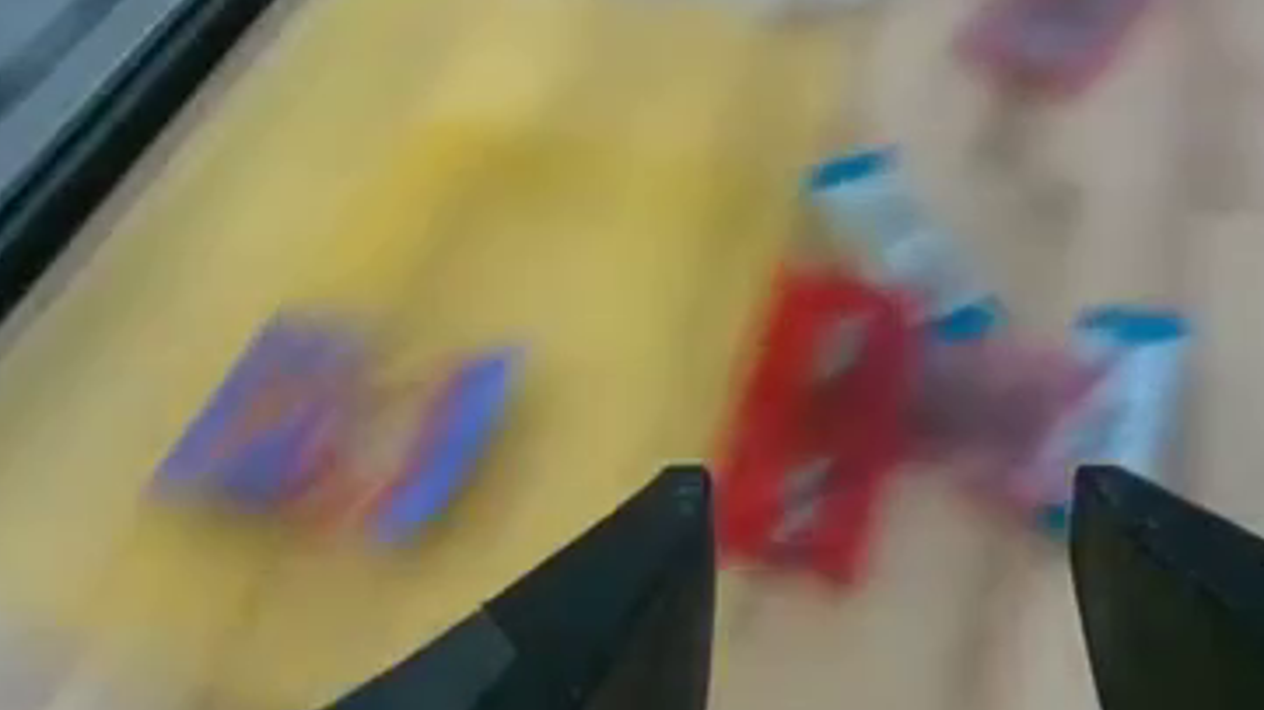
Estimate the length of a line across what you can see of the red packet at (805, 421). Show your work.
True size ~ 5.2 cm
Edge pixels: (744, 403), (902, 451)
Size in pixels = sqrt((902 - 744)**2 + (451 - 403)**2) = 165 px
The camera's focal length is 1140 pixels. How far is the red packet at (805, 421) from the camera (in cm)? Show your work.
Depth = focal length * true size / size in pixels = 1140 * 5.2 / 165 = 35.9 cm
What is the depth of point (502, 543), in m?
0.34
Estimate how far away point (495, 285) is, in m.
0.41
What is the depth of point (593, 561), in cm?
8.3
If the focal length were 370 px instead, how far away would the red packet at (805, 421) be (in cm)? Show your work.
Depth = focal length * true size / size in pixels = 370 * 5.2 / 165 = 11.7 cm
